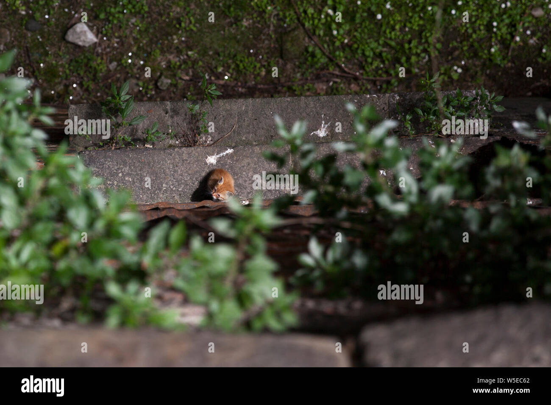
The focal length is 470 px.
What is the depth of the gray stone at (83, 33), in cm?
560.5
